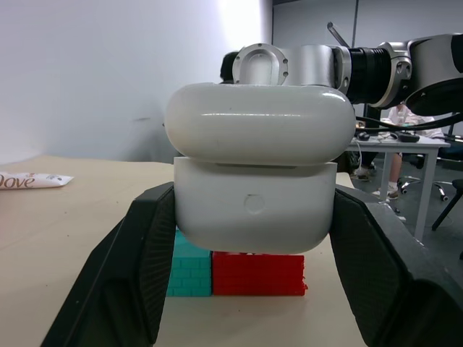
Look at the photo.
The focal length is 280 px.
depth at the white case - 8.3 centimeters
est. length of the white case - 4.9 centimeters
required jaw opening for the white case - 2.7 centimeters
